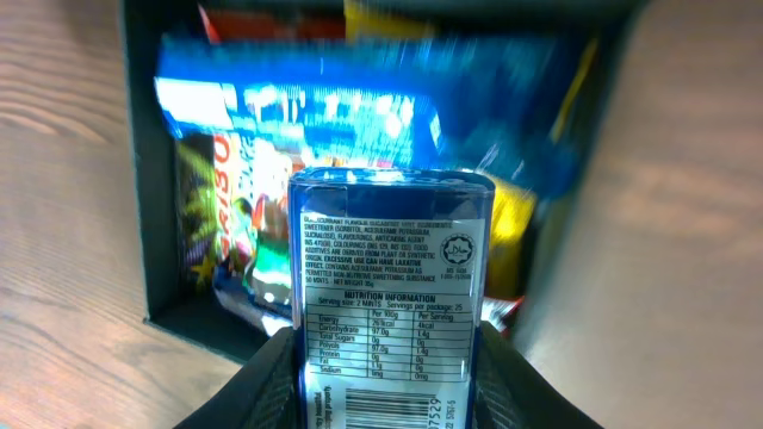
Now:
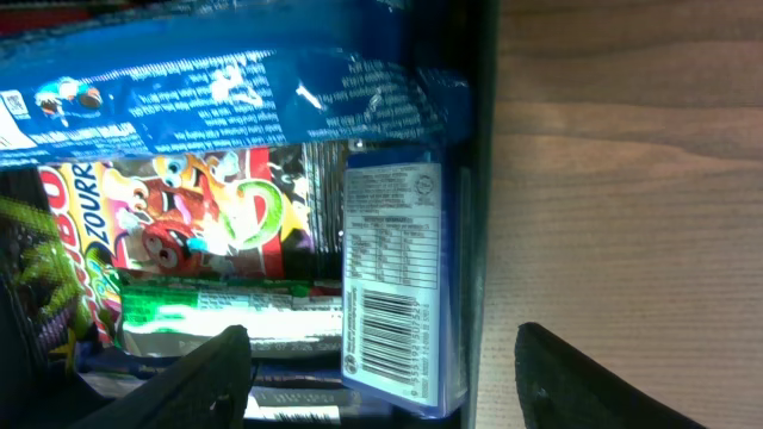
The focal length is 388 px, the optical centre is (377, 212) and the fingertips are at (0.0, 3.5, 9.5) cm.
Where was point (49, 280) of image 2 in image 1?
[201, 215]
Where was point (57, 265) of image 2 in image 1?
[208, 205]
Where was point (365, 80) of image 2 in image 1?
[489, 134]
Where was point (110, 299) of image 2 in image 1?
[242, 243]
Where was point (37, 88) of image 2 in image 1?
[247, 86]
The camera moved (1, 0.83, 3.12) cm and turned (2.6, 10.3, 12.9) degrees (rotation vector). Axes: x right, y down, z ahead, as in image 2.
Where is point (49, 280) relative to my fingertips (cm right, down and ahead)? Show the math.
In image 1: (201, 215)
Lens distortion: small
With the camera's turn undone = (201, 215) rotated by (-2.6, -10.3, -12.9) degrees = (116, 286)
Parallax in x = 116 - 49 = 67 px
Pixels from centre = 116 - 377 = -261 px
Depth = (focal length * move right - pixels from centre * move ahead) / parallax = (388 * 1 - (-261) * 3.12) / 67 = (388 - (-814.32)) / 67 = 1202.32 / 67 = 17.9 cm
Right of the camera ≈ -15.4 cm
Down from the camera ≈ 3.2 cm
Offset = (right, down, depth) - fingertips = (-15.4, 3.2, 17.9) - (0.0, 3.5, 9.5) = (-15.4, -0.3, 8.4) cm
Between the fingers? no
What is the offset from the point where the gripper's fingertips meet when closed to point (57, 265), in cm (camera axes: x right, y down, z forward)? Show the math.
In image 1: (208, 205)
Lens distortion: small
With the camera's turn undone = (208, 205) rotated by (-2.6, -10.3, -12.9) degrees = (122, 273)
Parallax in x = 122 - 57 = 65 px
Pixels from centre = 122 - 377 = -255 px
Depth = (focal length * move right - pixels from centre * move ahead) / parallax = (388 * 1 - (-255) * 3.12) / 65 = (388 - (-795.6)) / 65 = 1183.6 / 65 = 18.2 cm
Right of the camera ≈ -15.2 cm
Down from the camera ≈ 2.5 cm
Offset = (right, down, depth) - fingertips = (-15.2, 2.5, 18.2) - (0.0, 3.5, 9.5) = (-15.2, -1.0, 8.7) cm
Between the fingers? no
